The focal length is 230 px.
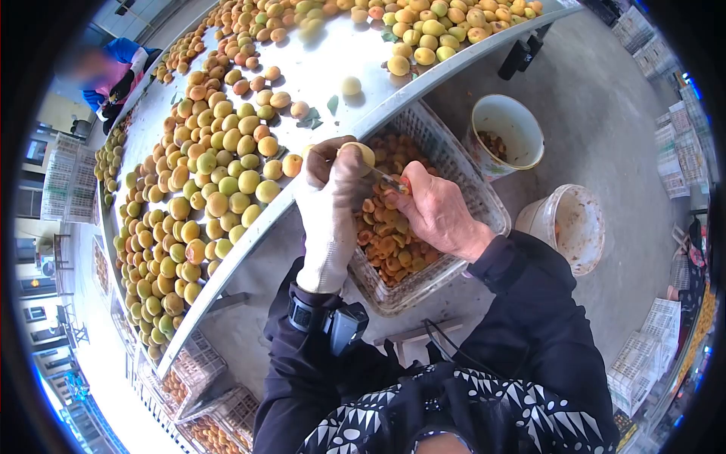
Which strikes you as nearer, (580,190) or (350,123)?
(350,123)

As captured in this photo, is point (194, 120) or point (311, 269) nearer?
point (311, 269)

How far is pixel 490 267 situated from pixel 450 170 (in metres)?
0.371

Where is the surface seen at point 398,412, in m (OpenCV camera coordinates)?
(0.027, 0.176, 0.192)

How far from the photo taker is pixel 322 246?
0.227 m

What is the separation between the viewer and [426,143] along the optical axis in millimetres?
581

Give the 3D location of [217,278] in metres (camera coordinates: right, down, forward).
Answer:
(-0.254, 0.060, 0.320)

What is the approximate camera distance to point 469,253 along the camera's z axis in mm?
263

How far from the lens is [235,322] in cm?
80.7

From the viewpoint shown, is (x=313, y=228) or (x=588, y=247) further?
(x=588, y=247)

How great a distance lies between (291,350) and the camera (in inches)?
9.67

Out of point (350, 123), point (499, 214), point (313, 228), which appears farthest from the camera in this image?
point (499, 214)

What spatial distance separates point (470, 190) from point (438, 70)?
1.018 feet

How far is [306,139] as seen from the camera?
0.357 m

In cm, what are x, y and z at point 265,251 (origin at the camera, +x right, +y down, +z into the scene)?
(-36.8, 3.5, 75.2)

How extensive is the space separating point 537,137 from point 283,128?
63.0cm

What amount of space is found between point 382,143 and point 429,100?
241 millimetres

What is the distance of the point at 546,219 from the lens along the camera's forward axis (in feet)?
1.588

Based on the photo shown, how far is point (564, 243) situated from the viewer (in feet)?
2.040

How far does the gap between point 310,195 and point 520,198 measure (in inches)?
29.33

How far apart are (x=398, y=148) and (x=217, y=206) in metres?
0.514

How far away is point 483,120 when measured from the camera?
61.0 cm

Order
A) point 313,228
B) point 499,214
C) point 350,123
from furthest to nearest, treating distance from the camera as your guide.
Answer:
point 499,214 → point 350,123 → point 313,228
